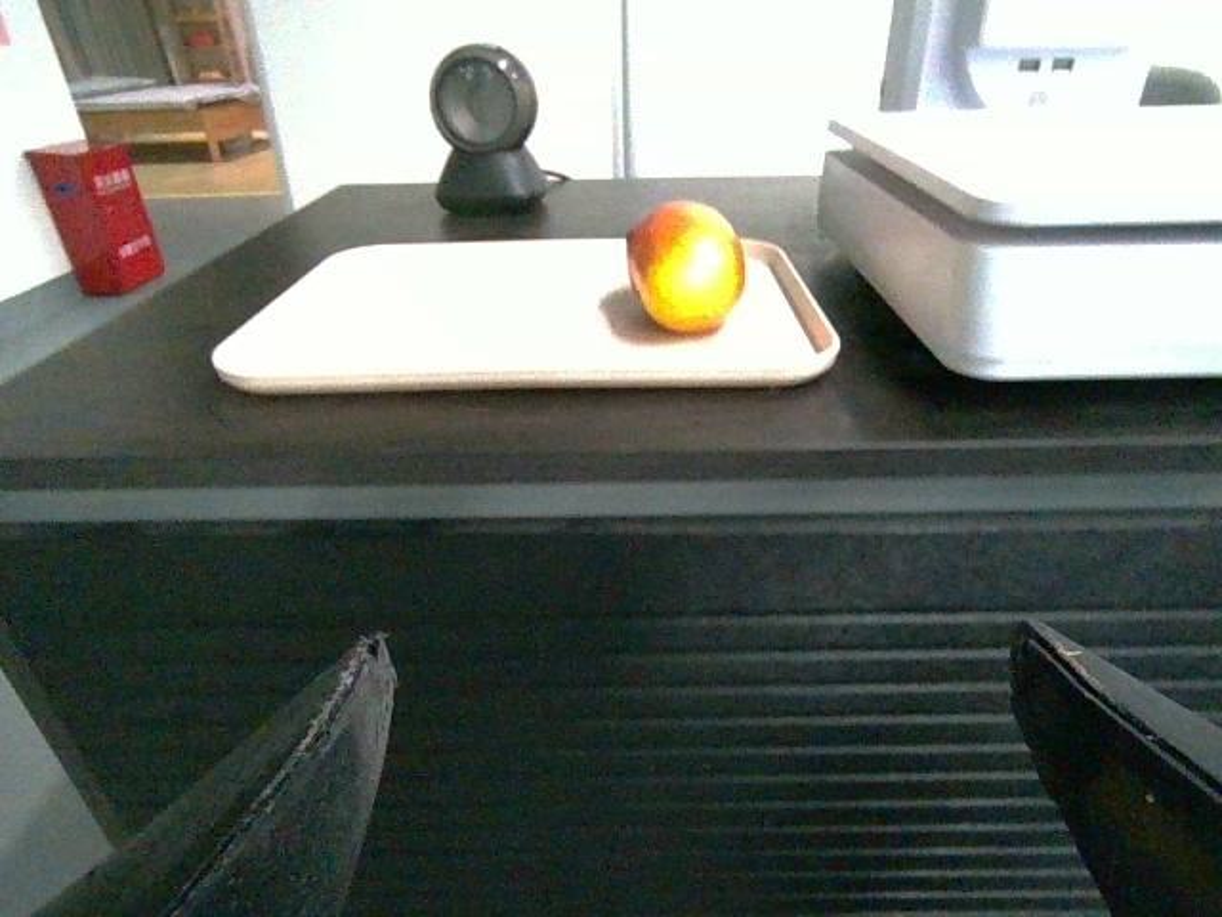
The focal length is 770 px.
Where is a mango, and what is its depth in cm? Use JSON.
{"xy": [686, 266], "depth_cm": 38.0}
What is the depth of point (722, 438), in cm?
31.7
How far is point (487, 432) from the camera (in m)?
0.326
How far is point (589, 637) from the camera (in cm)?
34.7
